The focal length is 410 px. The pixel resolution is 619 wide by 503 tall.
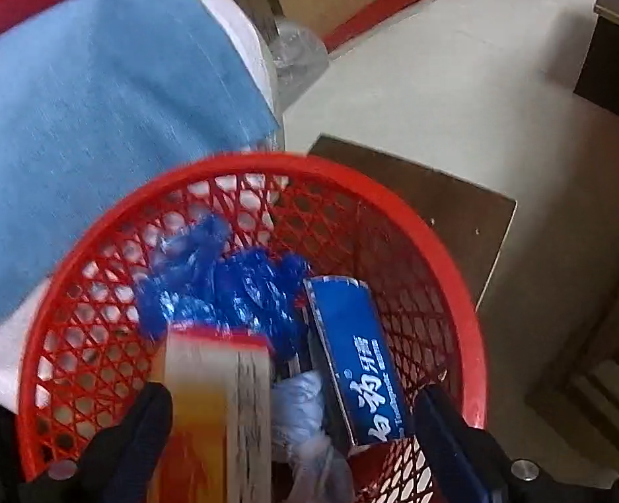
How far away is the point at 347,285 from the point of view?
0.729 feet

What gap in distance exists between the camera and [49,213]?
0.668 ft

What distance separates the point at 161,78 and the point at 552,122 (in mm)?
649

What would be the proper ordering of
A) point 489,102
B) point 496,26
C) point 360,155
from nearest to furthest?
point 360,155 → point 489,102 → point 496,26

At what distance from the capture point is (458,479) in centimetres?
7.8

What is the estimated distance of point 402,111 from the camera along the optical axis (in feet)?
2.223

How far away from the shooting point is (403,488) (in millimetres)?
164

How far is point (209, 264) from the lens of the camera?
9.11 inches

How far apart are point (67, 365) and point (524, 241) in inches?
22.03

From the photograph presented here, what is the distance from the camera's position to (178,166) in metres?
0.236

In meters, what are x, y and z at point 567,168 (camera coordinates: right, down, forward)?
(0.419, -0.140, 0.555)

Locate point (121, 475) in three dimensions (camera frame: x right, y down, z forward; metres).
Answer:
(-0.042, 0.049, 0.073)

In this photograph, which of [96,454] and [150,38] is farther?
[150,38]

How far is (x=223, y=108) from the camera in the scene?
25.6 cm

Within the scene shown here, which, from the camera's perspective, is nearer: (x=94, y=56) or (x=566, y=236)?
(x=94, y=56)

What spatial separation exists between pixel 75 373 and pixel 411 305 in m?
0.200

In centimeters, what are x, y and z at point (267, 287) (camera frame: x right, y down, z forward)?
(-2.4, 2.0, 22.9)

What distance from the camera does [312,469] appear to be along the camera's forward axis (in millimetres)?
178

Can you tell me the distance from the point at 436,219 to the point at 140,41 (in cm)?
26.0

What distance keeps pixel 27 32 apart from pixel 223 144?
0.236 metres

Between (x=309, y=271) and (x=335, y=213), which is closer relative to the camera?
(x=335, y=213)

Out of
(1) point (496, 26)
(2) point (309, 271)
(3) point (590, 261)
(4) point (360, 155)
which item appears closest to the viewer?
(2) point (309, 271)

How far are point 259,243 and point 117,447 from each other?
179 mm
